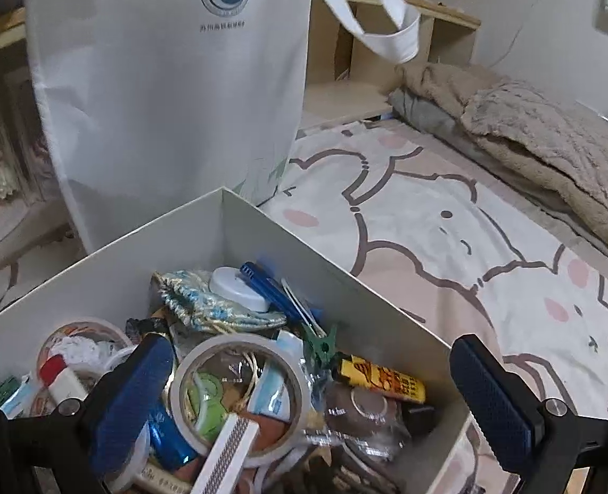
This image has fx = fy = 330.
the yellow lighter at [380, 379] depth from viewpoint (cm): 20.0
depth reading for the cartoon-print sheet at [497, 260] (cm): 40.8
depth of the white box at [255, 223] (cm): 25.6
measured depth of the white tote bag at [162, 61] (cm): 19.3
farther item, point [372, 128] vs point [168, 481]: point [372, 128]
point [273, 182] range from camera (cm): 43.5
point [493, 159] behind point [341, 411] (depth) (cm): 40.8
